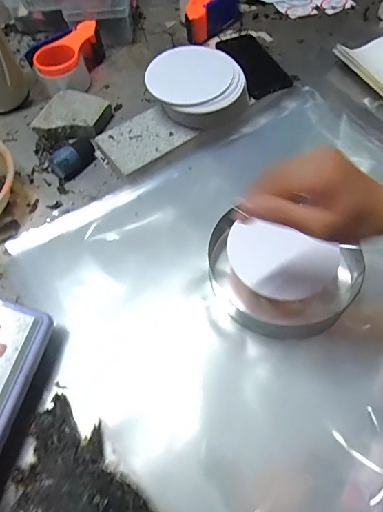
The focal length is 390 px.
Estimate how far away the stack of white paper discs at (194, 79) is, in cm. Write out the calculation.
Edge pixels: (144, 80), (245, 80)
Physical span: about 16.2 cm
Span in pixels = 245 - 144 = 101 px
Depth = focal length * physical span / span in pixels = 390 * 16.2 / 101 = 62.6 cm
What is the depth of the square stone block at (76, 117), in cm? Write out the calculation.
Edge pixels: (30, 125), (113, 114)
Physical span: about 14.7 cm
Span in pixels = sqrt((113 - 30)^2 + (125 - 114)^2) = 84 px
Depth = focal length * physical span / span in pixels = 390 * 14.7 / 84 = 68.2 cm
